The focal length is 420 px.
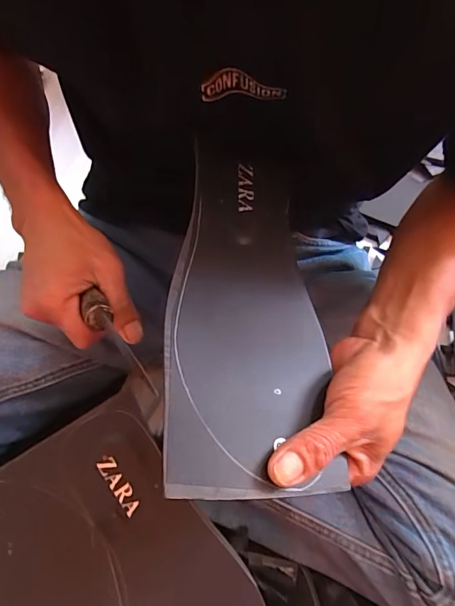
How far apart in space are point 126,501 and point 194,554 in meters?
0.064

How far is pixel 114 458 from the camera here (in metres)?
0.321

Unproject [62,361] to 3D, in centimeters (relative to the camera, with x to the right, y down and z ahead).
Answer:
(-15.0, 5.3, 38.5)

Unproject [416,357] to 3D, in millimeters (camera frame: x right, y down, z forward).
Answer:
(115, 33, 258)

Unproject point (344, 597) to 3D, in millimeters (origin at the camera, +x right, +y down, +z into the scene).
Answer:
(102, 255, 367)

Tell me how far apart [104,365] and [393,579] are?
0.296 m

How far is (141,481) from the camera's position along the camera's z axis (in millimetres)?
321

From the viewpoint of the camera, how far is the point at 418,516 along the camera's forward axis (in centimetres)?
31.8

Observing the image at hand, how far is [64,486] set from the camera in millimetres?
315

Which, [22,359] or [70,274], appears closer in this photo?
[70,274]

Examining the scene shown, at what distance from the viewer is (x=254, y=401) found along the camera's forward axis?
0.243 meters

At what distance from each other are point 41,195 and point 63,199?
0.052 ft

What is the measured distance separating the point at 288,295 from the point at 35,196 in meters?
0.206

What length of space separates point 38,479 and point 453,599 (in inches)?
12.05

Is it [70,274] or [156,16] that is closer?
[70,274]

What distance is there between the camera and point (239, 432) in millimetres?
231

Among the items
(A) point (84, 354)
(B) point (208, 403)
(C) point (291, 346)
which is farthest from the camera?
(A) point (84, 354)

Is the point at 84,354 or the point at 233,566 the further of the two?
the point at 84,354

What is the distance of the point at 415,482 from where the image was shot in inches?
12.87

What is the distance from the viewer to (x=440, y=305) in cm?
28.3

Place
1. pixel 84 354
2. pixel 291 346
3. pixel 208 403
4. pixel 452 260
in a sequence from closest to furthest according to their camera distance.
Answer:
pixel 208 403, pixel 291 346, pixel 452 260, pixel 84 354

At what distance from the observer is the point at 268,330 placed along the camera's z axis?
0.884 feet

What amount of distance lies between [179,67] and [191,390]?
0.334m
